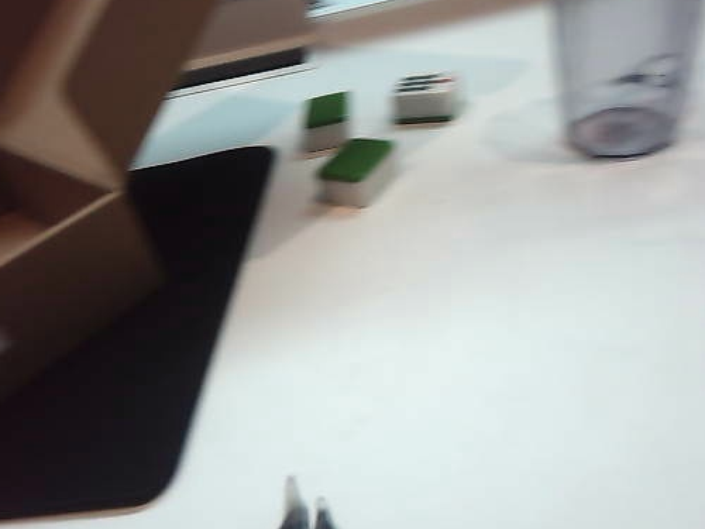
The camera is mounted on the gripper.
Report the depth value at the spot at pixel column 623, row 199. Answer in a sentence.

The photo places the spot at pixel column 623, row 199 at a depth of 13.0 inches.

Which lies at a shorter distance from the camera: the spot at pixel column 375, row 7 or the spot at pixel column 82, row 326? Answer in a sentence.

Of the spot at pixel column 82, row 326 and the spot at pixel column 375, row 7, the one nearer the lens is the spot at pixel column 82, row 326.

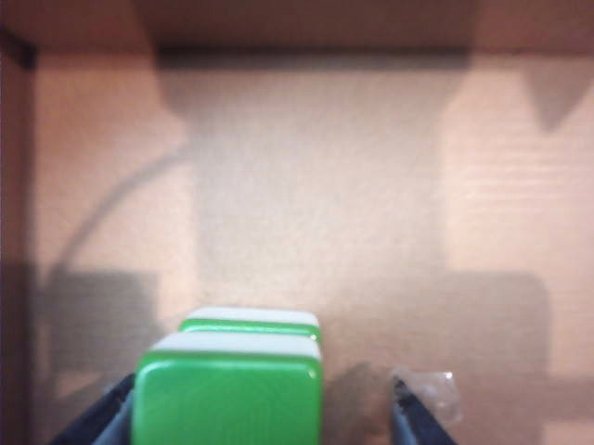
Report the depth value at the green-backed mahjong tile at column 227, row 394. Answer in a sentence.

The photo places the green-backed mahjong tile at column 227, row 394 at a depth of 2.7 inches.

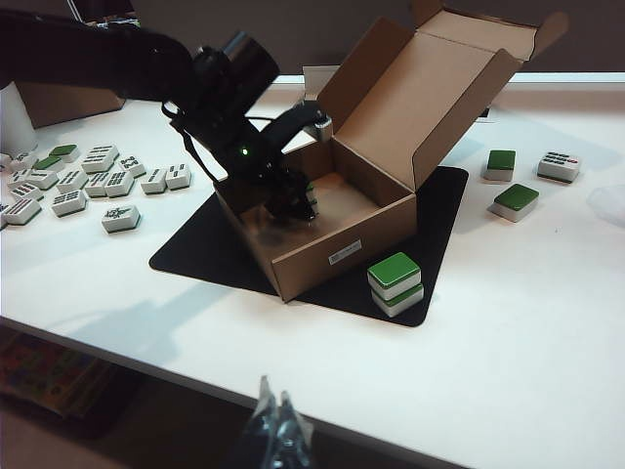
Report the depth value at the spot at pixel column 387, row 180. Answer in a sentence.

The photo places the spot at pixel column 387, row 180 at a depth of 21.6 inches.

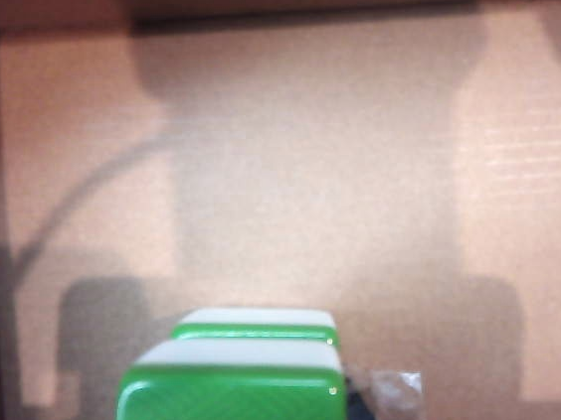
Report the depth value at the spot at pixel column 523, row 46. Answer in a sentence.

The photo places the spot at pixel column 523, row 46 at a depth of 4.0 inches.

